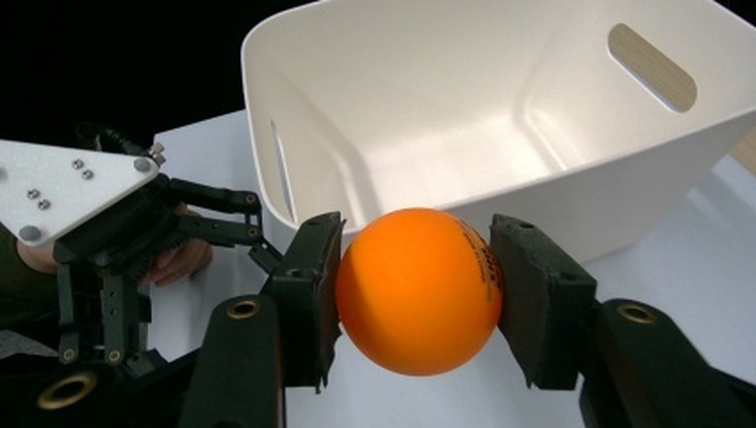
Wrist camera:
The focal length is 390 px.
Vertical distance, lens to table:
11.0 in.
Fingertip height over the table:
7.2 in.
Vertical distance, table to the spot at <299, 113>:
2.9 in.
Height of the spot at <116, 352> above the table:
3.2 in.
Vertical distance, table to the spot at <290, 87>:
3.8 in.
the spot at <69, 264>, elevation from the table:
4.1 in.
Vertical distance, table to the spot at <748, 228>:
0.0 in.
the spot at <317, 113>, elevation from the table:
2.4 in.
